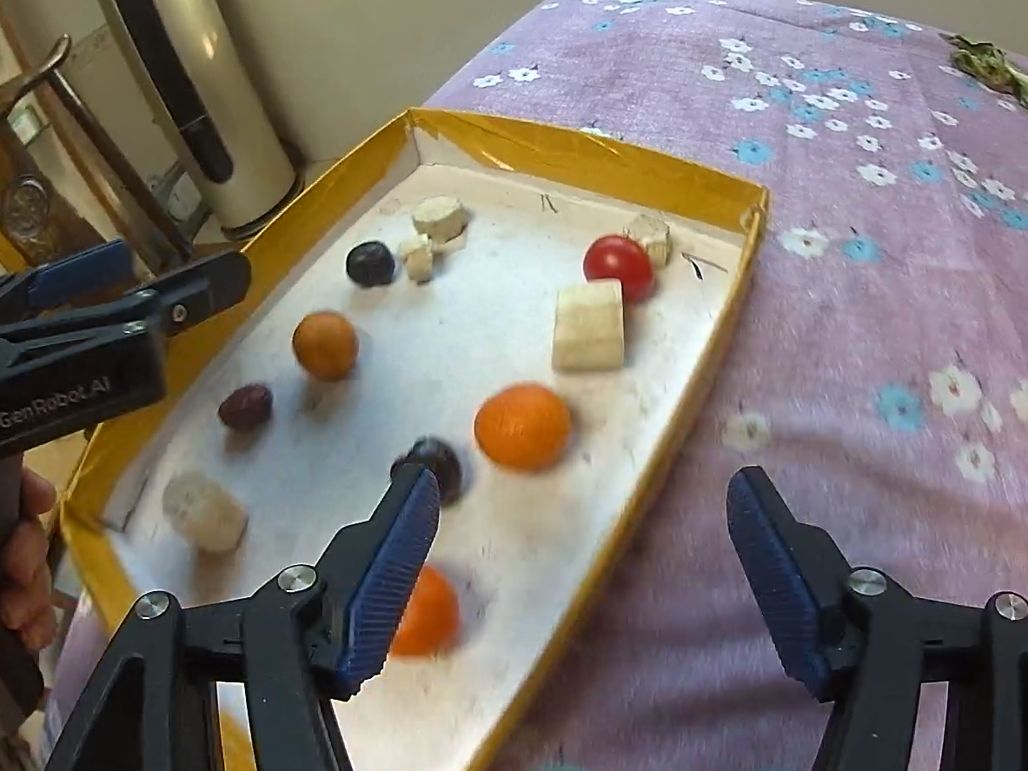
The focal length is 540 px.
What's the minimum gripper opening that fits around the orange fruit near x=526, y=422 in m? 0.034 m.
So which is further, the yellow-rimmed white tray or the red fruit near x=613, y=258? The red fruit.
